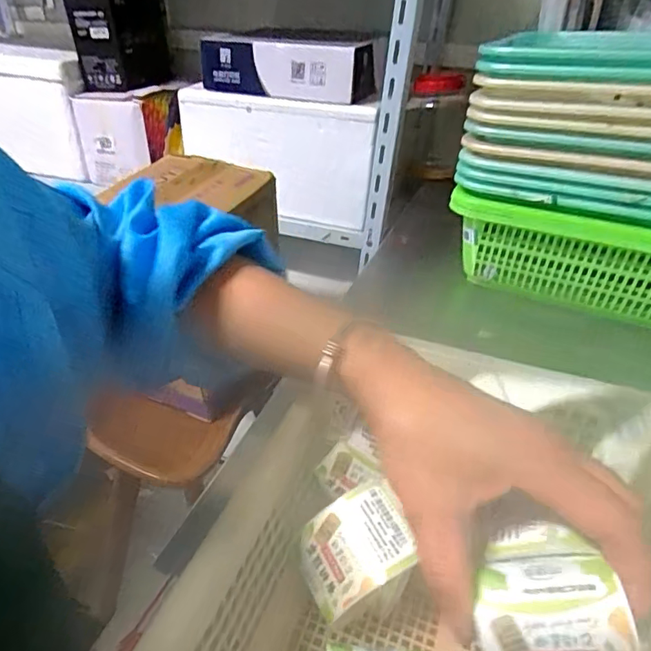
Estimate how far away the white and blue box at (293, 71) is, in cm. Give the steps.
Edge pixels: (200, 57), (382, 70)
Physical size: about 32.4 cm
Size in the image = sqrt((382 - 200)^2 + (70 - 57)^2) = 182 px
Focal length: about 500 px
Depth = focal length * physical size / size in the image = 500 * 32.4 / 182 = 89.0 cm
